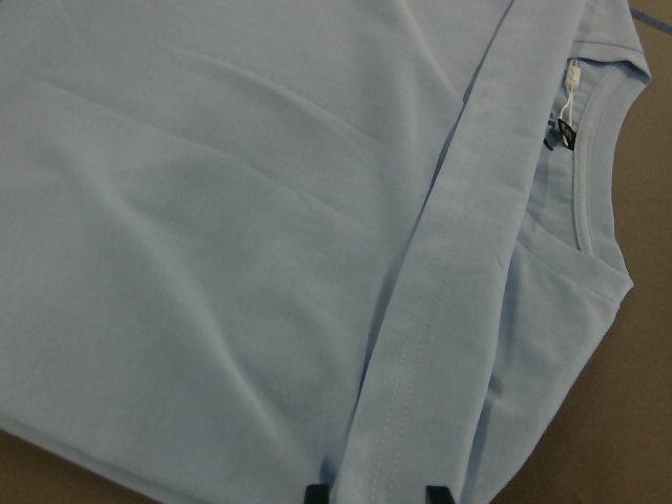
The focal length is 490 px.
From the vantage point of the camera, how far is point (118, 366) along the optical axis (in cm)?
18.9

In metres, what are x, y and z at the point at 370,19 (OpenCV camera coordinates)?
(0.020, -0.144, 0.303)

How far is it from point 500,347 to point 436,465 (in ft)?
0.202

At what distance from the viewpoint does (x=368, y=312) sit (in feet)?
0.712

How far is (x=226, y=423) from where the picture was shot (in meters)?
0.185

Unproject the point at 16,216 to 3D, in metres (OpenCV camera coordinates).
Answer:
(-0.139, -0.015, 0.210)

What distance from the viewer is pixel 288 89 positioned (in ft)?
0.877

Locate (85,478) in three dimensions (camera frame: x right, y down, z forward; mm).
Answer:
(-90, 81, 173)

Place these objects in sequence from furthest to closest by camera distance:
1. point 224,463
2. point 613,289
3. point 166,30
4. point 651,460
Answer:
point 166,30, point 613,289, point 651,460, point 224,463

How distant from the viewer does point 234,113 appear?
254 millimetres

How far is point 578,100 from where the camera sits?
302 millimetres

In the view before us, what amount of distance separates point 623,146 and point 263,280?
0.231 metres

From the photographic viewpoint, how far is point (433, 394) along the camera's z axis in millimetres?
205

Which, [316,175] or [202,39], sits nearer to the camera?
[316,175]

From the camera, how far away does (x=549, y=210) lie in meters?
0.260

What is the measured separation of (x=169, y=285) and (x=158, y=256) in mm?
15

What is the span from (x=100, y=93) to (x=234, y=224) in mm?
101

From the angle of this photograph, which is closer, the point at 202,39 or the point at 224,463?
the point at 224,463

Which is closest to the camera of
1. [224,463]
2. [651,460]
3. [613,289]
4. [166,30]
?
[224,463]

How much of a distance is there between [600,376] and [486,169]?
11.6cm

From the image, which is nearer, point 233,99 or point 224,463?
point 224,463

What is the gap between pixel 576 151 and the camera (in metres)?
0.282

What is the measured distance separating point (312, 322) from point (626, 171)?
0.681 feet
